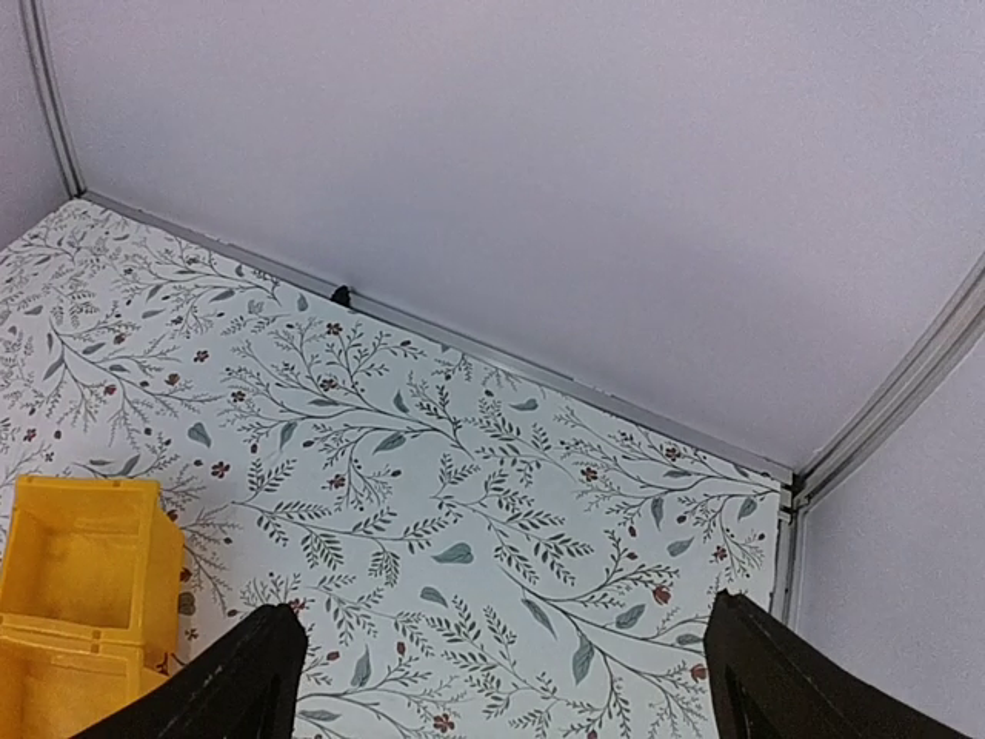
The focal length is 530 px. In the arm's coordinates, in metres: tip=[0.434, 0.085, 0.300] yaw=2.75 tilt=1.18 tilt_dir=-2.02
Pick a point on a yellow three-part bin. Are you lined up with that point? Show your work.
Yellow three-part bin: pixel (90, 573)
Spot straight below the gripper: (440, 722)
Offset right in the image ≈ -0.297 m
Offset up in the image ≈ 0.069 m
Image right, in the arm's axes = (cos(yaw), sin(yaw)) = (cos(2.75), sin(2.75)) = (-0.924, 0.382)
Image up, in the arm's axes = (-sin(yaw), cos(yaw)) = (-0.382, -0.924)
Move = offset right × image right + offset up × image up = -0.297 × (-0.924, 0.382) + 0.069 × (-0.382, -0.924) = (0.248, -0.177) m
New position = tip + move = (0.434, 0.085) + (0.248, -0.177) = (0.682, -0.092) m
Distance to move = √(0.248² + (-0.177)²) = 0.305 m
Lined up (within 0.02 m)? 0.305 ≥ 0.02, so no
